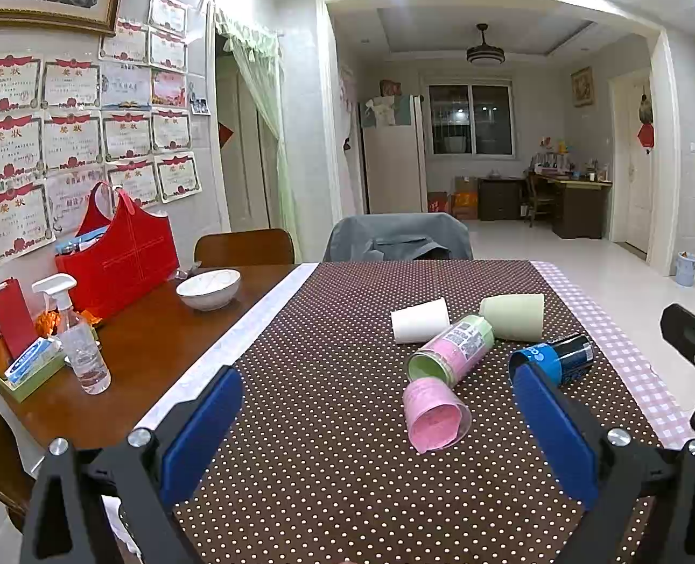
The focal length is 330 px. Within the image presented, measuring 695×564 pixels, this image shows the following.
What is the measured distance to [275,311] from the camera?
69.0 cm

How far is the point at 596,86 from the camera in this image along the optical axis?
2753 millimetres

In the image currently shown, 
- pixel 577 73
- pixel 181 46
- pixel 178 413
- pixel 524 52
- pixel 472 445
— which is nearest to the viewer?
pixel 178 413

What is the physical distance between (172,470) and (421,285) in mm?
711

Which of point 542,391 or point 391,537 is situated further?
point 391,537

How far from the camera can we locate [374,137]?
3704 mm

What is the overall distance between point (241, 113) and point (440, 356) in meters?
2.525

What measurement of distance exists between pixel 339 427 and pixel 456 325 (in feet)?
0.676

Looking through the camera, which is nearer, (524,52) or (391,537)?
(391,537)

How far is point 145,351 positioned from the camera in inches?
22.35

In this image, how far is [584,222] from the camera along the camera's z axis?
3.158 metres

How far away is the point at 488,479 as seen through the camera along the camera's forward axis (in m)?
0.261

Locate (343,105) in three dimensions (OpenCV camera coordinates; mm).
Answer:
(-67, -1602, 2705)

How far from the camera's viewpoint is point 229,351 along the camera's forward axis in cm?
55.0

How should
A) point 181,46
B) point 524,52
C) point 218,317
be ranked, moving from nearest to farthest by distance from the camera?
point 218,317 → point 181,46 → point 524,52

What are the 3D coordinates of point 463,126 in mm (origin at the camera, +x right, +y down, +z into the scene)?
(1730, -2394, 4422)

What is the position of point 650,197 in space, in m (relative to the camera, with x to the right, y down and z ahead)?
(3.207, -0.901, 2.322)

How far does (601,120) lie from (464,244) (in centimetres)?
379.0

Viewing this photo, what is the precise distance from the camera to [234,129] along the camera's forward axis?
2.281 meters

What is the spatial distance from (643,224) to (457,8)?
312.5 centimetres

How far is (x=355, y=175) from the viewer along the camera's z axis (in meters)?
3.345

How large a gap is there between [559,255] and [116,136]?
3539mm

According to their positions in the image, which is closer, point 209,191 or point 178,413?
point 178,413
